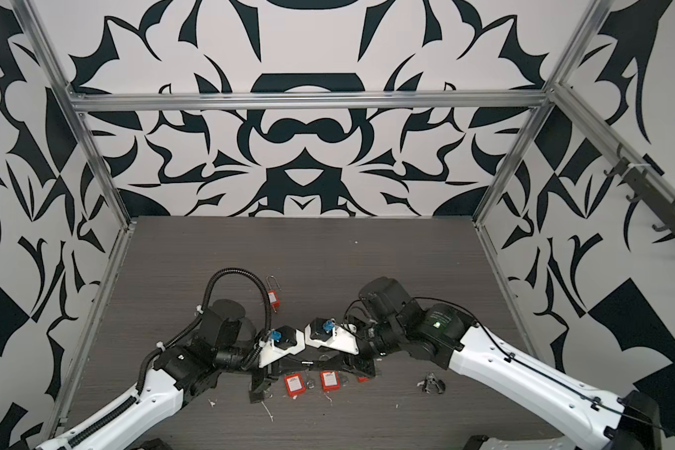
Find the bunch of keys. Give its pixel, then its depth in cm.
(430, 381), 88.5 cm
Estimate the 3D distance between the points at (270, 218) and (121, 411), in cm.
88.6
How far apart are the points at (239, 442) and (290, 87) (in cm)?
85.0
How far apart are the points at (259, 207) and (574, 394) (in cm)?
97.8
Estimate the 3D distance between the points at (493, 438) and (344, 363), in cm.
29.7
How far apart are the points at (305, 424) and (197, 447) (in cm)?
23.8
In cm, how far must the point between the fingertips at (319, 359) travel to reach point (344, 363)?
9.1
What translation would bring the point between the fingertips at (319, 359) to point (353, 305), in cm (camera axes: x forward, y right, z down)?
-8.6, 5.0, -11.5
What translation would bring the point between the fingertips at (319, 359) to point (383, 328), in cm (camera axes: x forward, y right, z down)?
-10.7, 9.6, -8.0
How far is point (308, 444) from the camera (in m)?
0.810
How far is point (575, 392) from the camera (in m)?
0.443
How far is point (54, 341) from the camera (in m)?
0.921
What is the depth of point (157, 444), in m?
0.680
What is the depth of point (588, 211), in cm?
84.3
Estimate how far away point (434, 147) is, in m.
1.092
